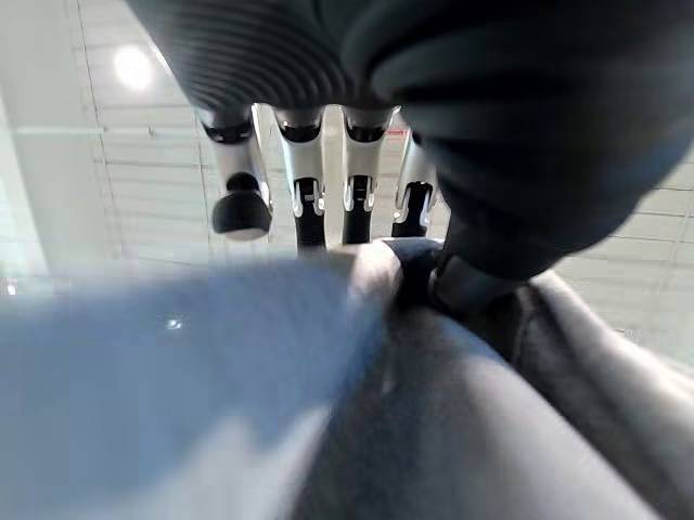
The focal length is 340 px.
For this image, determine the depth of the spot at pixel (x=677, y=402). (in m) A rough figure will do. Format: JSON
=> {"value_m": 0.06}
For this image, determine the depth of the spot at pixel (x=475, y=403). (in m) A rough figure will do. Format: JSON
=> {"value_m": 0.06}
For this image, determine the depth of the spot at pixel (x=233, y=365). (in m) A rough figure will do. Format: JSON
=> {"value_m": 0.04}
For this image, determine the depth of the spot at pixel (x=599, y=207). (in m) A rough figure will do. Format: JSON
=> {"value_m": 0.06}
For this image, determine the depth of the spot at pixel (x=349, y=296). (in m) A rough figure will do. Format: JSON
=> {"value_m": 0.07}
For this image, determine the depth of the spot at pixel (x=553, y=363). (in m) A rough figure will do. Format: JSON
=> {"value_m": 0.07}
